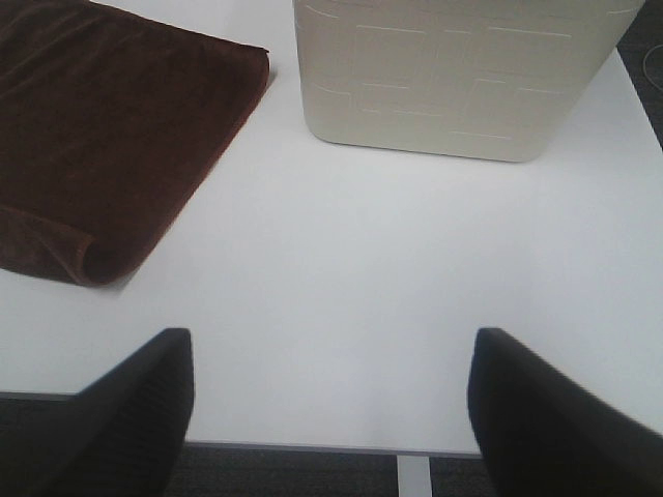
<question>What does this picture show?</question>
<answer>A white table with a dark brown cloth on the left and a beige bin or basket at the back, seen between two dark gripper fingers.</answer>
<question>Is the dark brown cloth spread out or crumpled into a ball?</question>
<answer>The cloth is spread out mostly flat, with a bit turned over near one corner.</answer>
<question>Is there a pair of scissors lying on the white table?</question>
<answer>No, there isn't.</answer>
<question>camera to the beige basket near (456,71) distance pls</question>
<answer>348 mm.</answer>
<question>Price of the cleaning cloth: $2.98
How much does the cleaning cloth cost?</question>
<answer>The cleaning cloth costs $2.98.</answer>
